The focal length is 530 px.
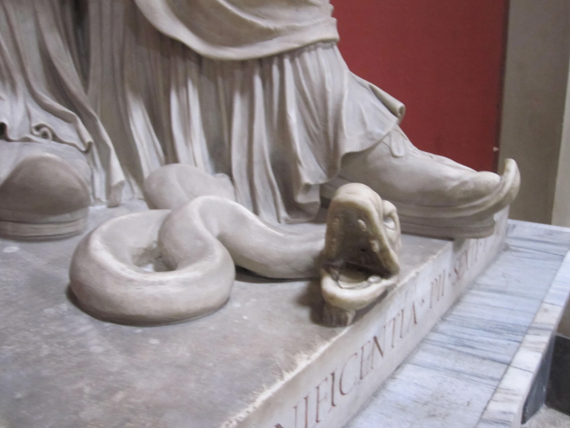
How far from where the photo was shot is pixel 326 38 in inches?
51.8

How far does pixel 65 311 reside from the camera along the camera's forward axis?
958 mm

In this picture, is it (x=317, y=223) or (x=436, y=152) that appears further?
(x=436, y=152)

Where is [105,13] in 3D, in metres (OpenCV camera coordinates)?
(-0.50, -0.56, 1.47)

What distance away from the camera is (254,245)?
106cm

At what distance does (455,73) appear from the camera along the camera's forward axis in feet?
7.75

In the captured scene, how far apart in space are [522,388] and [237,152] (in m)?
0.86

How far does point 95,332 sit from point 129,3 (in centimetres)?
96

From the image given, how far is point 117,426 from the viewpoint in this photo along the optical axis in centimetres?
67

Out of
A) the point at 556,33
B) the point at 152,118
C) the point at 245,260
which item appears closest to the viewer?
the point at 245,260

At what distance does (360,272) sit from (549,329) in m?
0.63

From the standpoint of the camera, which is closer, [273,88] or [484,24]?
[273,88]

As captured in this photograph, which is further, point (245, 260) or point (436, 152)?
point (436, 152)

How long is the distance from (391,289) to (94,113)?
0.97 metres

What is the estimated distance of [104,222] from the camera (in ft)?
3.40

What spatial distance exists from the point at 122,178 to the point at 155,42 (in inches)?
15.1

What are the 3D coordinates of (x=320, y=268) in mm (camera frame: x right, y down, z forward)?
(69, 106, 1040)

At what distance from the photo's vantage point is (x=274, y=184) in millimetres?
1394

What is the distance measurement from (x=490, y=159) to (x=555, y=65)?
1.57ft

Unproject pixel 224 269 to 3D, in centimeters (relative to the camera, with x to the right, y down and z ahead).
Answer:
(-11, 10, 95)

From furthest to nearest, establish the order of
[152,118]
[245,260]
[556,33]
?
[556,33]
[152,118]
[245,260]

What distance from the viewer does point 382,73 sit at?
2433mm

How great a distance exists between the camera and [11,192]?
47.1 inches
